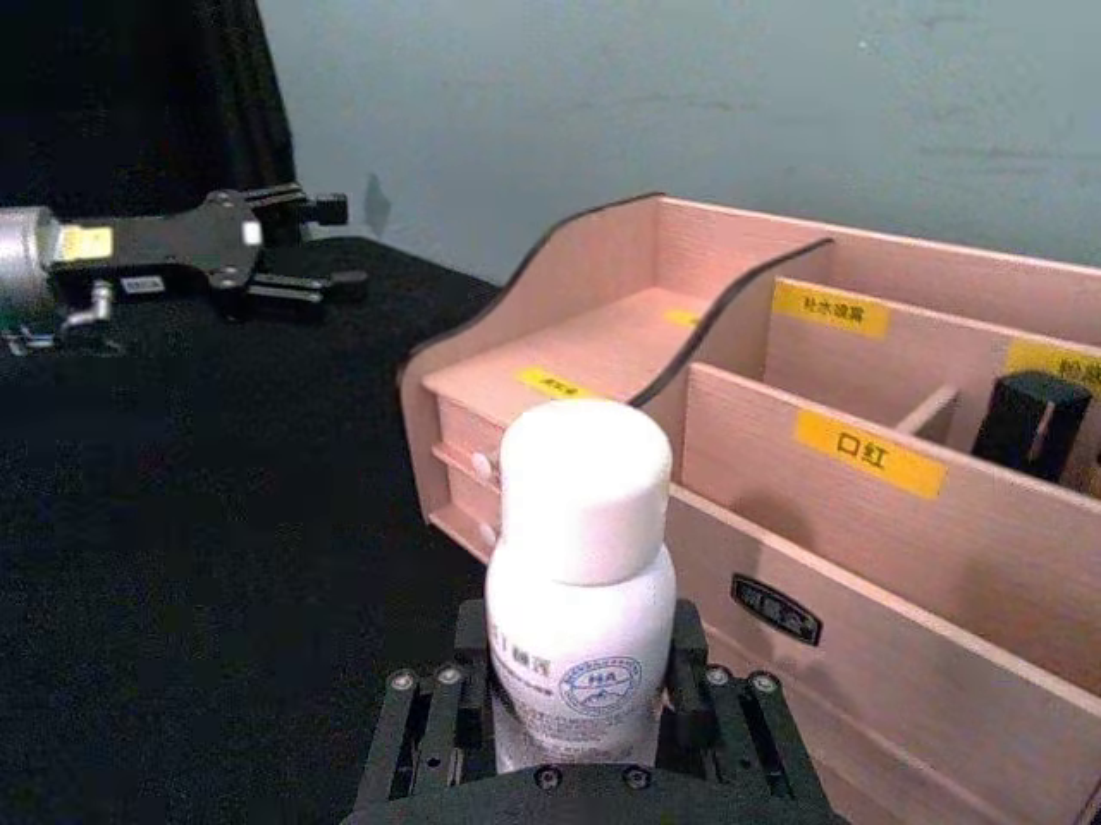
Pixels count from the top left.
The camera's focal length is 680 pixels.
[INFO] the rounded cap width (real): 3.0 cm
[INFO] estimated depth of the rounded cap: 11.8 cm
